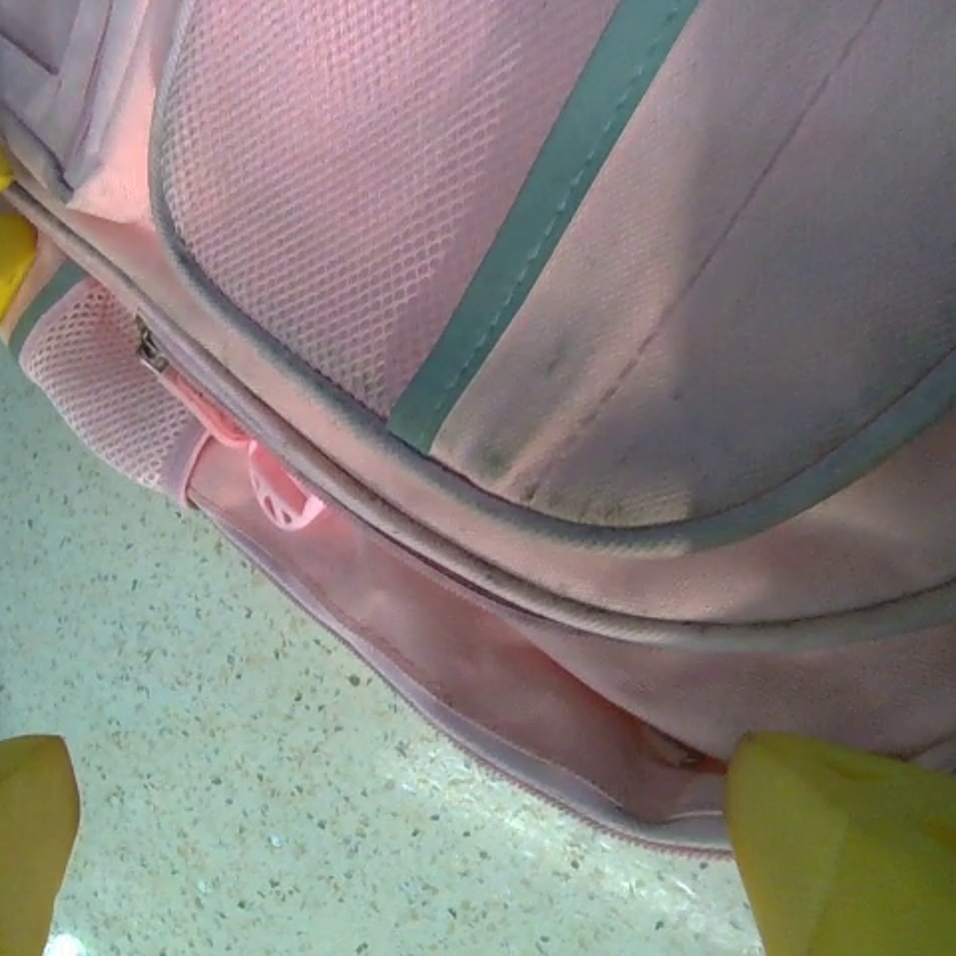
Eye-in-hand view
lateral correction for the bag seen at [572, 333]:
right
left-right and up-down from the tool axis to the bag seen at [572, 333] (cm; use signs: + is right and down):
(2.6, -4.1)
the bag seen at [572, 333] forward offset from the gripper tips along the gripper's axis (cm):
4.8
